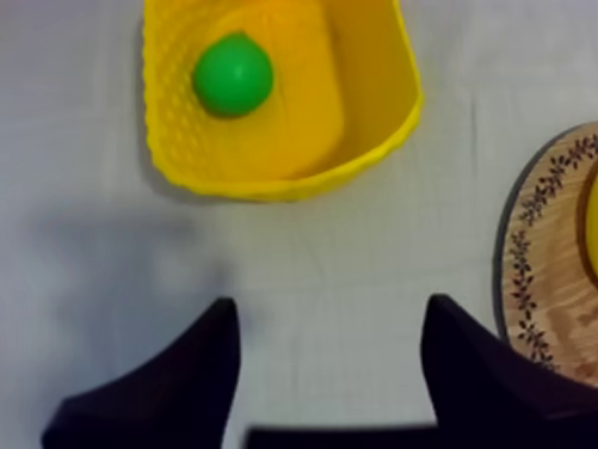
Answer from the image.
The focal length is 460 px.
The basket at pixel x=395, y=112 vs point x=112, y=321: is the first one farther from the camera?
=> No
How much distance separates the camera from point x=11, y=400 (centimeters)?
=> 38.8
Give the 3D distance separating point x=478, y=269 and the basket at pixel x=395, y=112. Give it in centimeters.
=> 16.9
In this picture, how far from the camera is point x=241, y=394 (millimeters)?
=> 389
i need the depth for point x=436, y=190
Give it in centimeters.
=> 40.9
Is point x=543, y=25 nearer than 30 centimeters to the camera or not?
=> No
